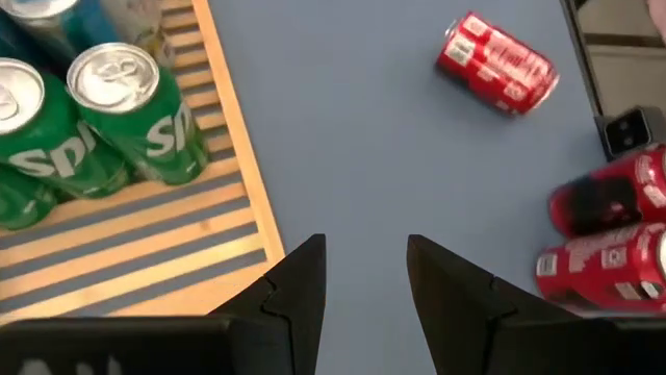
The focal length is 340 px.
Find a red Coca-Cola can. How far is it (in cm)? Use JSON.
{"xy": [599, 274], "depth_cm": 25.8}
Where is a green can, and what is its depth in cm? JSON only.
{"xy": [123, 89], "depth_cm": 21.3}
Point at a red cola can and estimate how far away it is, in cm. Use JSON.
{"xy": [614, 198], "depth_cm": 28.1}
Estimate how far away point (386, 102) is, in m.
0.39
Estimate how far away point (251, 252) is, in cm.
31.2
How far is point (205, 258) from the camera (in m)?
0.31
